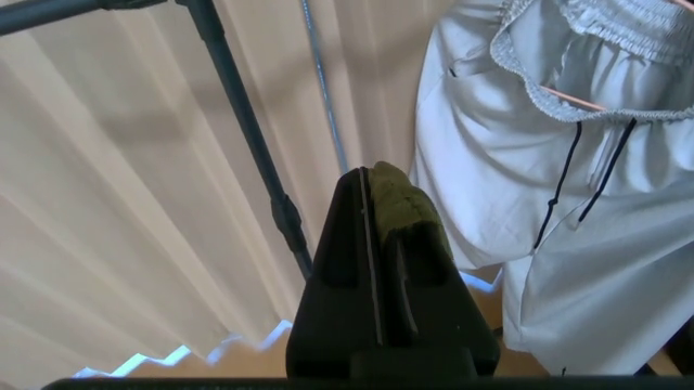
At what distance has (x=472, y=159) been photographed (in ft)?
1.909

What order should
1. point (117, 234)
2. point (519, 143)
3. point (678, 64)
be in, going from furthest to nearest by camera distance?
1. point (117, 234)
2. point (519, 143)
3. point (678, 64)

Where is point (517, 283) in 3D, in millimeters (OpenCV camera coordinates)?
(320, 164, 638)

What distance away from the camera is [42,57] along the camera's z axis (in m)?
0.462

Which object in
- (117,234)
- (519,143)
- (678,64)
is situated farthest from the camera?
(117,234)

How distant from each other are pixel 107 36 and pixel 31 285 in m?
0.618

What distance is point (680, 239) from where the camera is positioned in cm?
36.9

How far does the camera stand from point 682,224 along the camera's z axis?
0.360 m

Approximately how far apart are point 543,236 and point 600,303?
138 mm

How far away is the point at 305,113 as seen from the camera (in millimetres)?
622

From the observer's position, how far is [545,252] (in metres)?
0.534

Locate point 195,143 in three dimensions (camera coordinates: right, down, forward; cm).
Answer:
(-24.5, -8.4, 59.0)

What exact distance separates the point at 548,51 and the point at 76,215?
0.821m

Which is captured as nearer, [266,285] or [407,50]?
[407,50]

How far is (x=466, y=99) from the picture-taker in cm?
50.1

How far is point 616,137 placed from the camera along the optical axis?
1.212ft

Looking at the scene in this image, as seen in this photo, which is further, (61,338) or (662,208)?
(61,338)

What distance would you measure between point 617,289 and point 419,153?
0.358 metres

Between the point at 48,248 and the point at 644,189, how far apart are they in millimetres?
963

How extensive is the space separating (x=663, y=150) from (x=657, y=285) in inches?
7.73

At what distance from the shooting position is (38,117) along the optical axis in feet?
1.678

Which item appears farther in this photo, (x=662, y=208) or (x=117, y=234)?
(x=117, y=234)

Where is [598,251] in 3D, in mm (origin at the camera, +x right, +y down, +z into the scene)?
(342, 78, 466)
